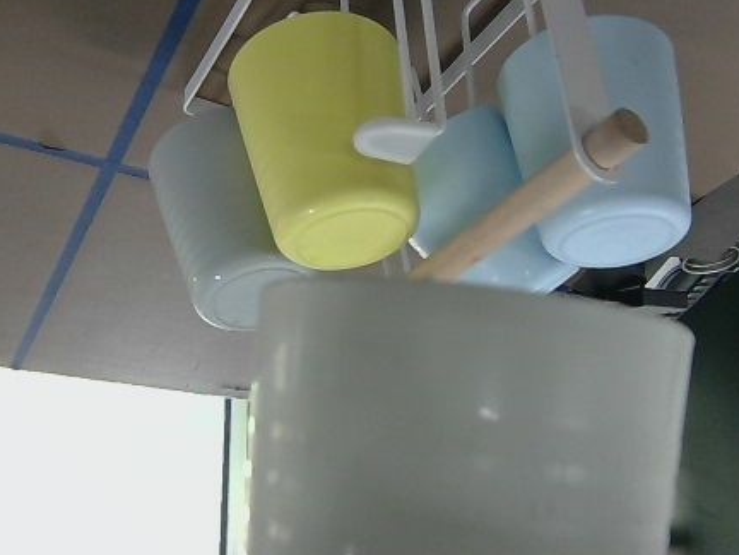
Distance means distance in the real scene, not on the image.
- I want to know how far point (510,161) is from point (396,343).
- Approximately 25.2 cm
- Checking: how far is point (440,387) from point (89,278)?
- Approximately 59.3 cm
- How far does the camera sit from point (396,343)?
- Approximately 11.1 cm
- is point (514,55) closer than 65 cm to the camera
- Yes
